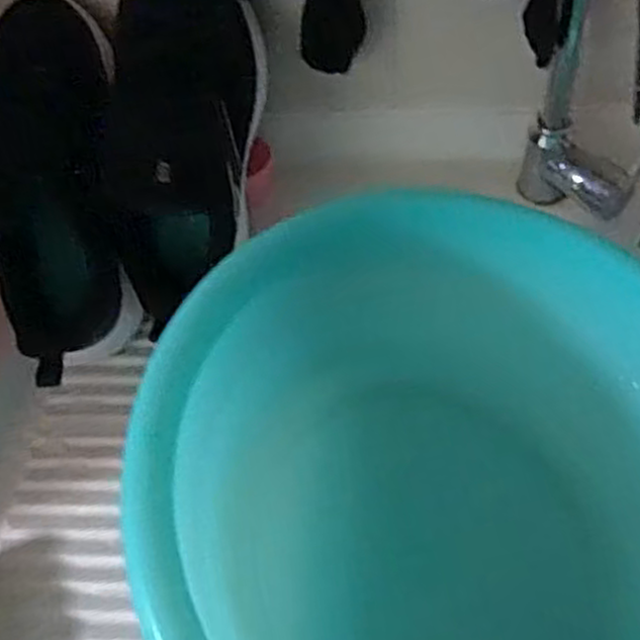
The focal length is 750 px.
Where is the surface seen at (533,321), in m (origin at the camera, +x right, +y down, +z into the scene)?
(0.152, -0.001, 0.523)

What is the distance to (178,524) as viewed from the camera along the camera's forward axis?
364 millimetres

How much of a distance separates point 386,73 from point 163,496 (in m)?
0.41

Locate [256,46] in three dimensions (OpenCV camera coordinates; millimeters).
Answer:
(-47, -212, 567)

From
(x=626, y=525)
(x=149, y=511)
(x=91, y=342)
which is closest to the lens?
(x=149, y=511)

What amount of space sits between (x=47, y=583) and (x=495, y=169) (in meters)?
0.48

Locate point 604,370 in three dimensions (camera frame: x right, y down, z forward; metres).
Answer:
(0.199, 0.034, 0.514)

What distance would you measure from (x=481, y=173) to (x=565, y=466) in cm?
27.2

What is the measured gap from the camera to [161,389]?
377 mm

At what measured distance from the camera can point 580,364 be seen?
0.52 m

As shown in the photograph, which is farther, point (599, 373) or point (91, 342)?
point (91, 342)

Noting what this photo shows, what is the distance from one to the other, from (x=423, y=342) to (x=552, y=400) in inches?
4.05

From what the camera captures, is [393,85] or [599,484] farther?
[393,85]

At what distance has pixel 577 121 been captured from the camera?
23.04 inches

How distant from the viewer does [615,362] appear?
20.02 inches

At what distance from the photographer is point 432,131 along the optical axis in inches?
25.69

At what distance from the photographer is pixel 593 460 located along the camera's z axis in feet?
1.73

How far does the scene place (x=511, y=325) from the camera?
1.726ft

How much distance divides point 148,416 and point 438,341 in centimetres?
23.6

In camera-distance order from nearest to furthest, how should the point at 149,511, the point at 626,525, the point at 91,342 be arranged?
the point at 149,511
the point at 626,525
the point at 91,342

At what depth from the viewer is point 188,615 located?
0.34 metres

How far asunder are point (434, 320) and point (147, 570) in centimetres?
26.7

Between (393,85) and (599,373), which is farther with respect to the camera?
(393,85)
